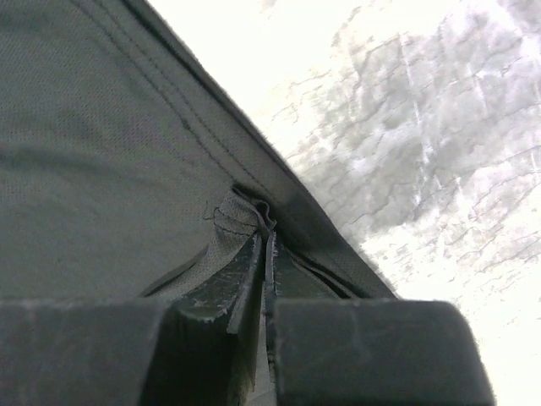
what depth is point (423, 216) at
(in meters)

Maybe 0.141 m.

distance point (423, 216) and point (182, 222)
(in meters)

roughly 0.106 m

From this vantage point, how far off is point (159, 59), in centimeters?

It's roughly 12.1 cm from the lens.

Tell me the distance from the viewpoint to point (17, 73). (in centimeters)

Looks like 12.8 cm.

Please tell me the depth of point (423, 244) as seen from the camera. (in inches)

Maybe 5.8 in.

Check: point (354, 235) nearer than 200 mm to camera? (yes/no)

Yes.

